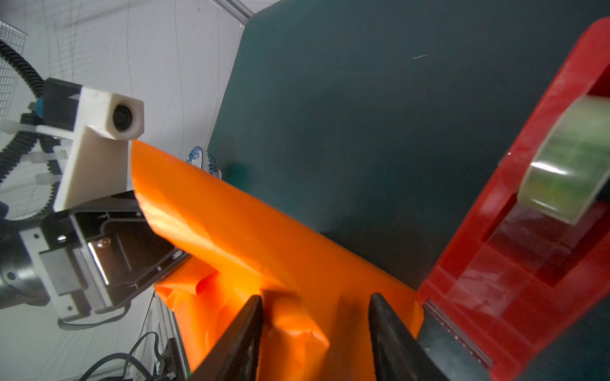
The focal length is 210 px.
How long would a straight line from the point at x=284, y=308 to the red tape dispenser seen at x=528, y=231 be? about 115 mm
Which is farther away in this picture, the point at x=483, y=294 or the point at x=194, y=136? the point at x=194, y=136
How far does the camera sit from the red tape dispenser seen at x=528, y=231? about 100 mm
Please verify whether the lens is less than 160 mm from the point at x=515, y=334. yes
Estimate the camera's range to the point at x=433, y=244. about 172 mm
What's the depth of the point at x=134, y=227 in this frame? about 137 mm
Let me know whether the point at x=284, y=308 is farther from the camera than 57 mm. yes
